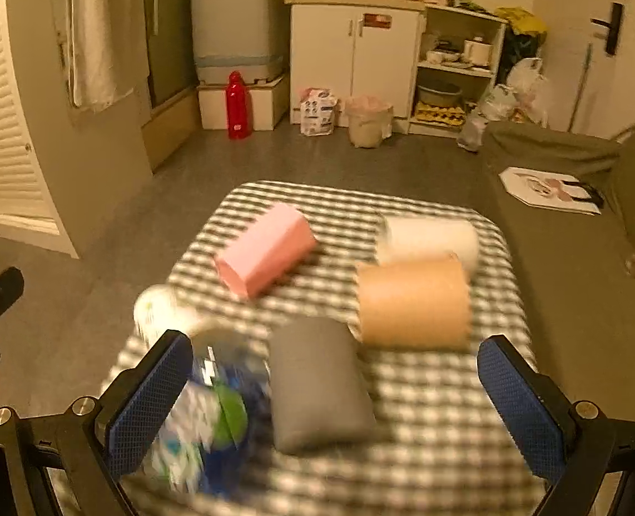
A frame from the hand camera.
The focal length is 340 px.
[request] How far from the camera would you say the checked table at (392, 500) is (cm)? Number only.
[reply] 20.0
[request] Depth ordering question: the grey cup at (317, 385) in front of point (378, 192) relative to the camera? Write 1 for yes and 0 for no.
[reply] 1
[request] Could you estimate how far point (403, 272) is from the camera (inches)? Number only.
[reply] 10.6
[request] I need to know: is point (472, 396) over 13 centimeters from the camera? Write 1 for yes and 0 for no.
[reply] 1
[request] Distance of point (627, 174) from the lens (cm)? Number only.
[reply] 75.3
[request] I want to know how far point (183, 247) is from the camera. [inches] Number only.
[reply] 45.5
